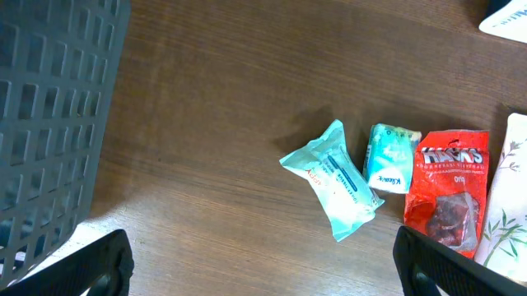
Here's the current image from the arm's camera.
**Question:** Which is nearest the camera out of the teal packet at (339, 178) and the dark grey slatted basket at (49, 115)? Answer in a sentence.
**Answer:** Of the teal packet at (339, 178) and the dark grey slatted basket at (49, 115), the camera is closer to the dark grey slatted basket.

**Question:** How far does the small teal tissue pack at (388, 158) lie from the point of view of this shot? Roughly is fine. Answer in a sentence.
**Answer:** The small teal tissue pack at (388, 158) is at a depth of 31 centimetres.

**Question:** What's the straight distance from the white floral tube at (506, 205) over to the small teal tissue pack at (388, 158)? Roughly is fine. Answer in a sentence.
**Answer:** In the real scene, the white floral tube at (506, 205) and the small teal tissue pack at (388, 158) are separated by 16 centimetres, point to point.

